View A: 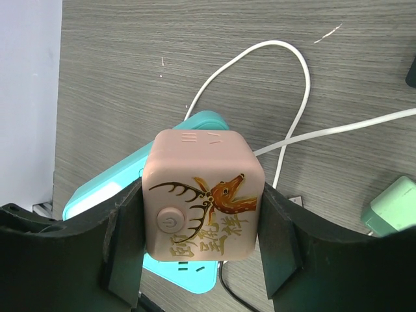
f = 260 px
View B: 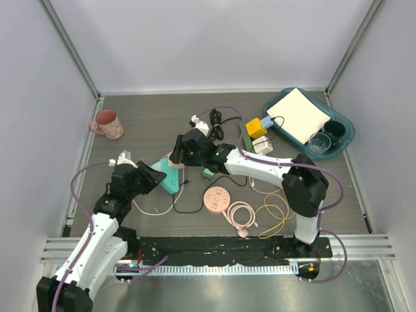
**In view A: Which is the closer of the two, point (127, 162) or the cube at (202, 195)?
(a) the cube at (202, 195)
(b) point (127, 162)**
(a) the cube at (202, 195)

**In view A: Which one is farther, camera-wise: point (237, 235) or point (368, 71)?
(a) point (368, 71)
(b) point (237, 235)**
(a) point (368, 71)

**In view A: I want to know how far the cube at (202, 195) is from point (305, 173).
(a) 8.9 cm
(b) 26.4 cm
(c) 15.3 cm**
(c) 15.3 cm

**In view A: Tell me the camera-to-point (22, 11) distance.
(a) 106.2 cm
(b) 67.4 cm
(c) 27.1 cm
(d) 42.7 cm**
(d) 42.7 cm

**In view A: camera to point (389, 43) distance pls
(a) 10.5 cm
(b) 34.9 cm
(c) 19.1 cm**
(c) 19.1 cm

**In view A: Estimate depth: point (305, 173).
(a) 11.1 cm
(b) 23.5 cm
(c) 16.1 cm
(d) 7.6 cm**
(b) 23.5 cm

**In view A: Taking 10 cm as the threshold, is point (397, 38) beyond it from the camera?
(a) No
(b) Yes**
(b) Yes

